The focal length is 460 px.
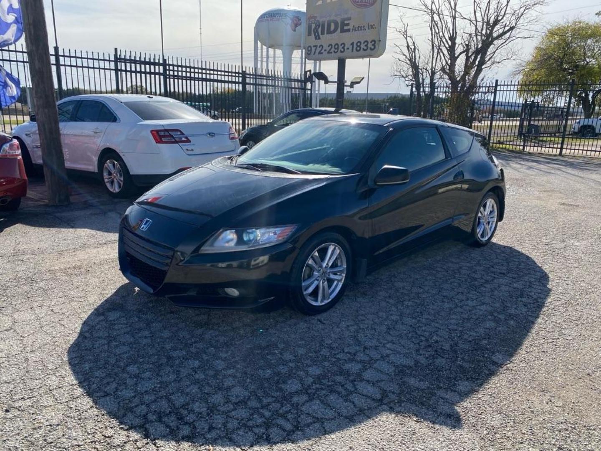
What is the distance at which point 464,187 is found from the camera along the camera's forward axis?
198 inches

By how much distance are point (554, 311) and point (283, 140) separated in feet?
9.67

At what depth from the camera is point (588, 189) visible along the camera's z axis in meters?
9.57

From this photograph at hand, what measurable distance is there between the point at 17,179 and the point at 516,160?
1374 centimetres

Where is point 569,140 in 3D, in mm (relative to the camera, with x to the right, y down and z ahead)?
(14156, -4463, 24328)

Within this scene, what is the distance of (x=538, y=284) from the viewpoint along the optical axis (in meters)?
4.48

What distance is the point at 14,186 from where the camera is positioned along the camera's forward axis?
5.98 m

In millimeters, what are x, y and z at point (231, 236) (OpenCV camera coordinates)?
(-483, 74, 3219)

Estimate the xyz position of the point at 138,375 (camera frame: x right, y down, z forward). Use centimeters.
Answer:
(-99, 92, 283)

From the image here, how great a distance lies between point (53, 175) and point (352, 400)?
5.93 metres

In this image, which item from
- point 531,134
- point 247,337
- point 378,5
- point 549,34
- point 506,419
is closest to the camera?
point 506,419

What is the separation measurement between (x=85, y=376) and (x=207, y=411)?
0.85 metres

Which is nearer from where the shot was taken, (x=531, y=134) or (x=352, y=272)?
(x=352, y=272)

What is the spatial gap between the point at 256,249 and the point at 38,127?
512cm

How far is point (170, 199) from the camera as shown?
12.2 ft

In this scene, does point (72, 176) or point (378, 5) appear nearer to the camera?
point (72, 176)

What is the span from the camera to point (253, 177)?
12.8 ft

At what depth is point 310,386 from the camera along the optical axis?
279 centimetres

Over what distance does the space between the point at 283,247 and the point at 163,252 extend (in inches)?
33.9

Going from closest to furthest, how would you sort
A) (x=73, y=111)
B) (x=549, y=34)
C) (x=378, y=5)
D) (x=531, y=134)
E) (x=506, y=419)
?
1. (x=506, y=419)
2. (x=73, y=111)
3. (x=378, y=5)
4. (x=531, y=134)
5. (x=549, y=34)

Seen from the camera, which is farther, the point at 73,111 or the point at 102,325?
the point at 73,111

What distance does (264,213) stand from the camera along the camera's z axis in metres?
3.31

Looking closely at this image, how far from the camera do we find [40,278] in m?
4.21
